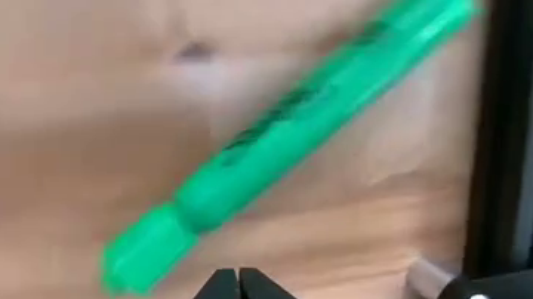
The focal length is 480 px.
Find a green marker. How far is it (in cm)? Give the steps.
Location: (434, 9)
Edges: (266, 112), (304, 158)
Size in pixels = √((304 − 266)² + (158 − 112)²) = 60 px
True size ≈ 1.6 cm
Depth = focal length × true size / size in pixels = 480 × 1.6 / 60 = 12.8 cm
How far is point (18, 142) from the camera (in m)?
0.129
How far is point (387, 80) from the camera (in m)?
0.126
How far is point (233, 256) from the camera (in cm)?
15.3
